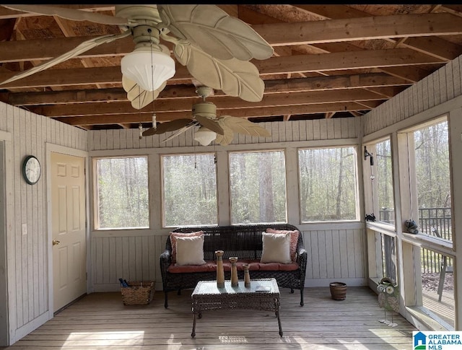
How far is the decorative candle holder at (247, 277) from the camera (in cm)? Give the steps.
Endpoints: (245, 263), (247, 288)
True size ≈ 27.5 cm
Size in the image = √((247 − 245)² + (288 − 263)²) = 25 px
Focal length ≈ 360 px
Depth = focal length × true size ÷ size in the image = 360 × 27.5 ÷ 25 = 396.0 cm
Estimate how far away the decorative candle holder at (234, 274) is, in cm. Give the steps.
Endpoints: (233, 256), (234, 287)
True size ≈ 35.0 cm
Size in the image = √((234 − 233)² + (287 − 256)²) = 31 px
Depth = focal length × true size ÷ size in the image = 360 × 35.0 ÷ 31 = 406.5 cm
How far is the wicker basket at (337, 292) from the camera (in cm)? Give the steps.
Endpoints: (338, 281), (338, 300)
True size ≈ 25.5 cm
Size in the image = 300 − 281 = 19 px
Depth = focal length × true size ÷ size in the image = 360 × 25.5 ÷ 19 = 483.2 cm
